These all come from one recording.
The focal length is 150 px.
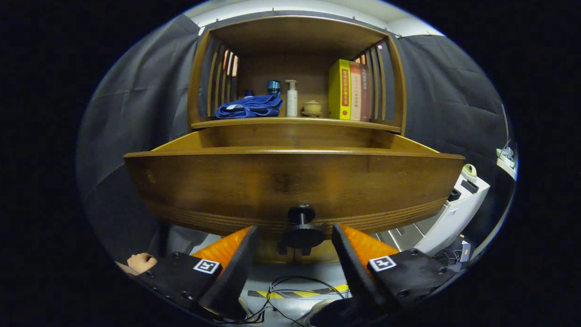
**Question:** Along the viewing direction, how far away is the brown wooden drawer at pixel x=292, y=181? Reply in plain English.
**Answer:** 14.0 cm, roughly.

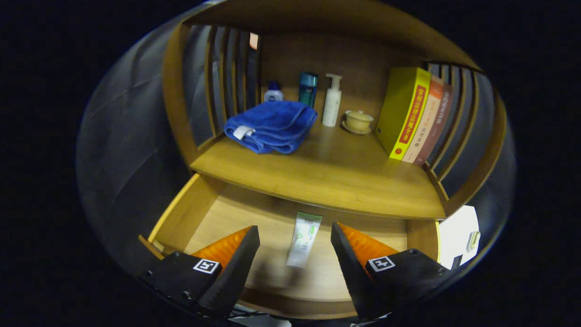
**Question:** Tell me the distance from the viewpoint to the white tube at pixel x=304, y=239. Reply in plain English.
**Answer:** Somewhere near 27.4 cm.

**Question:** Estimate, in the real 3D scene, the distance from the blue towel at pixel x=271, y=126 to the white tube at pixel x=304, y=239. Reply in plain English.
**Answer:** I'd say 26.9 cm.

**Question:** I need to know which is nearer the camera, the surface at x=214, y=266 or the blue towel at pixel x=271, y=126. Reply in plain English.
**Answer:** Should be the surface at x=214, y=266.

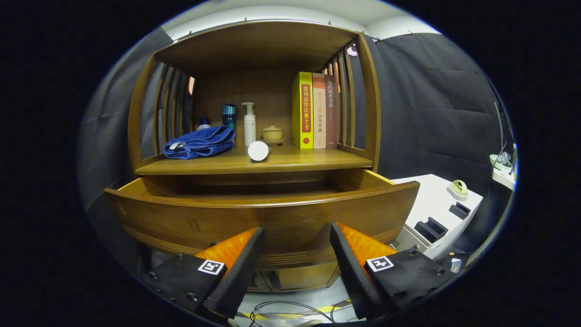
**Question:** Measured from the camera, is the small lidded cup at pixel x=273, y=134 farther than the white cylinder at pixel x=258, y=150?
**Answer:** Yes.

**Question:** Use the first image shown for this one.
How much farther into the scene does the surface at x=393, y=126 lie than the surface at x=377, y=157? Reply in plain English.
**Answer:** About 21.1 cm.

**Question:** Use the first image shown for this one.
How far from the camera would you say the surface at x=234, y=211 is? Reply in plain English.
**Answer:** It's roughly 15.6 cm from the lens.

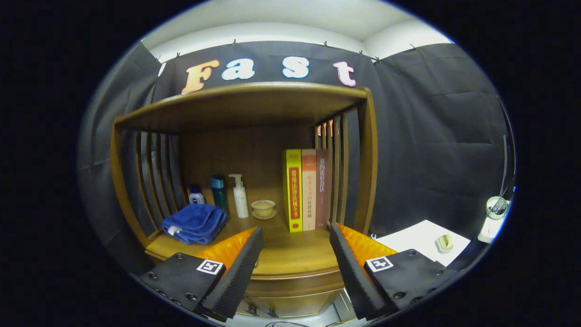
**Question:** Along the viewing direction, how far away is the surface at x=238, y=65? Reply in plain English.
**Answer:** It's roughly 75.8 cm from the lens.

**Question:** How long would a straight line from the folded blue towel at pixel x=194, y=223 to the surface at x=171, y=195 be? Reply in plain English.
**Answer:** My estimate is 17.4 cm.

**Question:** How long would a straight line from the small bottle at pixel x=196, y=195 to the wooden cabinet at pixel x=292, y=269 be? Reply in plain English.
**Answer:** They're about 44.6 cm apart.

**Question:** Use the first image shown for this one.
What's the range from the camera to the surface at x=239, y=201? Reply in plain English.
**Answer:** About 15.1 cm.

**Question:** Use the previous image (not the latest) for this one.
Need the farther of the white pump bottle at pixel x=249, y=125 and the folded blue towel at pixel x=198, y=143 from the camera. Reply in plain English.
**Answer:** The white pump bottle is deeper.

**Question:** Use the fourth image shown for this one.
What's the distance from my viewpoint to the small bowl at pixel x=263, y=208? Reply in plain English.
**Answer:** 48.2 cm from the camera.

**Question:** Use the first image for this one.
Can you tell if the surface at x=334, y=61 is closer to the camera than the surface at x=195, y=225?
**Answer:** No.

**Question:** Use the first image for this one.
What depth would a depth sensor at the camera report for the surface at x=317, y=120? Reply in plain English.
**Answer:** About 31.2 cm from the camera.

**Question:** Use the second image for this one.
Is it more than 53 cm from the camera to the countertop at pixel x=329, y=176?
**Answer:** No.

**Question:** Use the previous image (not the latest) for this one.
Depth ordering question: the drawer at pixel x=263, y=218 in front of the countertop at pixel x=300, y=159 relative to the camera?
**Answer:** Yes.

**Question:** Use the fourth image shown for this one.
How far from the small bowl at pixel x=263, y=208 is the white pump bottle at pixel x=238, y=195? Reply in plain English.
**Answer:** Just about 10.6 cm.

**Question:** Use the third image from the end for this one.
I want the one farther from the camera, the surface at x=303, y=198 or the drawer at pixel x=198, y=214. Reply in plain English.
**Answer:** The drawer at pixel x=198, y=214 sits farther back.

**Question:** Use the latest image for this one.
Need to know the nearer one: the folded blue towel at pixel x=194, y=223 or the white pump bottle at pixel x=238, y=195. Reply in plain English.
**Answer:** Closer: the folded blue towel

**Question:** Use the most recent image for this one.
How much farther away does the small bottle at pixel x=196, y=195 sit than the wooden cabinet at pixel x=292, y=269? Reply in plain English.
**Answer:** Roughly 24.0 cm farther from the camera.

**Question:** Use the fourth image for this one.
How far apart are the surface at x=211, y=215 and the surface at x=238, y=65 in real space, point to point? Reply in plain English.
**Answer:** Around 98.6 cm.

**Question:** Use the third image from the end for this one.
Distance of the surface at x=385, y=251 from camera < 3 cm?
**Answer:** No.

